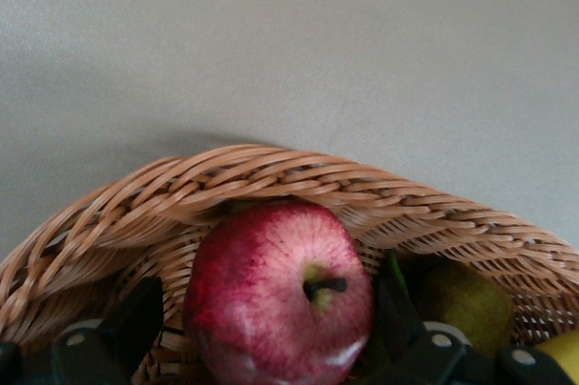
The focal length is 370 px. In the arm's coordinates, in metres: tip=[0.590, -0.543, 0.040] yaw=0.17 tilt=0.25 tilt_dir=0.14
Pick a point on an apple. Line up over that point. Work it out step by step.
Apple: at (277, 305)
Going straight down, the gripper lands at: (270, 300)
Error right in the picture ≈ -0.004 m
Error up in the picture ≈ 0.017 m
Picture right, in the arm's axes = (cos(yaw), sin(yaw)) = (cos(0.17), sin(0.17)) = (0.986, 0.169)
Picture up, in the arm's axes = (-sin(yaw), cos(yaw)) = (-0.169, 0.986)
Move = error right × picture right + error up × picture up = -0.004 × (0.986, 0.169) + 0.017 × (-0.169, 0.986) = (-0.007, 0.016) m
Target = tip + move = (0.590, -0.543) + (-0.007, 0.016) = (0.583, -0.527) m
Length of the move = √((-0.007)² + 0.016²) = 0.017 m
Already lined up (within 0.02 m)? 0.017 < 0.02, so yes
